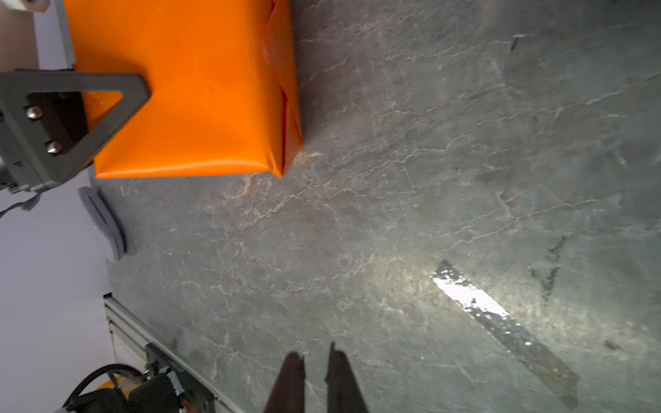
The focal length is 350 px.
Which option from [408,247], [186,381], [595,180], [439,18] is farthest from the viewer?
[186,381]

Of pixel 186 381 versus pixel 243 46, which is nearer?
pixel 243 46

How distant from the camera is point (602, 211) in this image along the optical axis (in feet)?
0.551

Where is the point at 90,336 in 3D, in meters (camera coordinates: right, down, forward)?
(-0.513, 0.256, 0.744)

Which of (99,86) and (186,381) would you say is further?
(186,381)

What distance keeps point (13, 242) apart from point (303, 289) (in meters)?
0.623

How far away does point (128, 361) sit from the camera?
2.372ft

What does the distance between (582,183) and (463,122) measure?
61 mm

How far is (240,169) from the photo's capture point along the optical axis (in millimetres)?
212

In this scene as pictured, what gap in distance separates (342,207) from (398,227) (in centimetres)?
4.7

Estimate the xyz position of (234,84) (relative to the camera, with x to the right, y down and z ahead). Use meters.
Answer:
(-0.057, -0.067, 0.196)

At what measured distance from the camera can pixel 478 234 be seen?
207mm

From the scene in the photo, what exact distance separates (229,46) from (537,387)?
0.252m

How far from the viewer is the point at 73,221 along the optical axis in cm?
66.9

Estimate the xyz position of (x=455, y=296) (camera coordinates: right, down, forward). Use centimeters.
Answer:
(7.7, 5.1, 22.7)

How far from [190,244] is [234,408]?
0.664 feet

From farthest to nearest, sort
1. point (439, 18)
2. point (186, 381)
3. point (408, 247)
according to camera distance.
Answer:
point (186, 381) > point (408, 247) > point (439, 18)

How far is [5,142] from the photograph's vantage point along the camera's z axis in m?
0.194

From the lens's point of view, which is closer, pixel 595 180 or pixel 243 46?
pixel 595 180

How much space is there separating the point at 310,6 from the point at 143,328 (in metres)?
0.604

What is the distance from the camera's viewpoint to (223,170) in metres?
0.214

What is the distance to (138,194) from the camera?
0.510m

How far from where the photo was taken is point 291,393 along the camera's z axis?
0.078 meters
